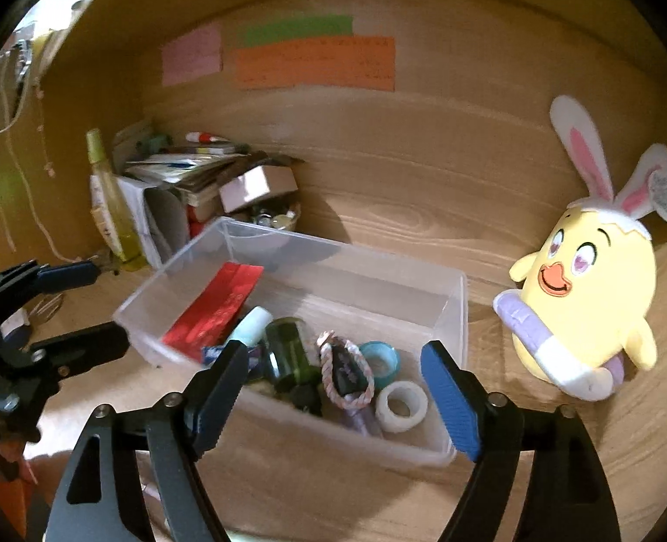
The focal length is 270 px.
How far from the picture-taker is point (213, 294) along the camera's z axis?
0.247 m

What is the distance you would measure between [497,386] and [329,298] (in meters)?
0.199

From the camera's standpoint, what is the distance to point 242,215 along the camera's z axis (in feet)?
1.024

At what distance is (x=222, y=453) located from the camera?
16.1 cm

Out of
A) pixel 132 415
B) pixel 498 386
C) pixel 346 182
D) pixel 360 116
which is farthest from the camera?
pixel 346 182

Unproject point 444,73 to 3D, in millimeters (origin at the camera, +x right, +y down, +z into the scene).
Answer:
(111, -199, 200)

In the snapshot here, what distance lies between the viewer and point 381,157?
28.5cm

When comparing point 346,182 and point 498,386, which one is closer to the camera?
point 498,386

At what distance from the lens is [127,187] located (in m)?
0.251

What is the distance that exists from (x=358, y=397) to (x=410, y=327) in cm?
11.0

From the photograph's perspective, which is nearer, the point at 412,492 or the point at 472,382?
the point at 472,382

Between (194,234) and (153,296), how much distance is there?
0.147 meters

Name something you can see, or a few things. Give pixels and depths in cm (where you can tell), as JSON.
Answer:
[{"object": "green bottle", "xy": [290, 349], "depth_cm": 19.2}, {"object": "yellow bunny-eared plush", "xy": [587, 292]}, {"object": "red packet", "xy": [216, 307], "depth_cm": 23.4}, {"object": "pink braided bracelet", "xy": [345, 375]}, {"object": "teal ring", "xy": [382, 357]}, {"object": "white tape roll", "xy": [401, 407], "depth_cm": 18.5}]

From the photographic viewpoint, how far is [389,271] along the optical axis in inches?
9.44

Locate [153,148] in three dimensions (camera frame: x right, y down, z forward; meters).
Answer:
(-0.312, -0.214, 0.355)

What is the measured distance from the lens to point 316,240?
0.248 meters

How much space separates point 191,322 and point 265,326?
0.247 feet

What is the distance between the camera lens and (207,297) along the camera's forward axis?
244 millimetres
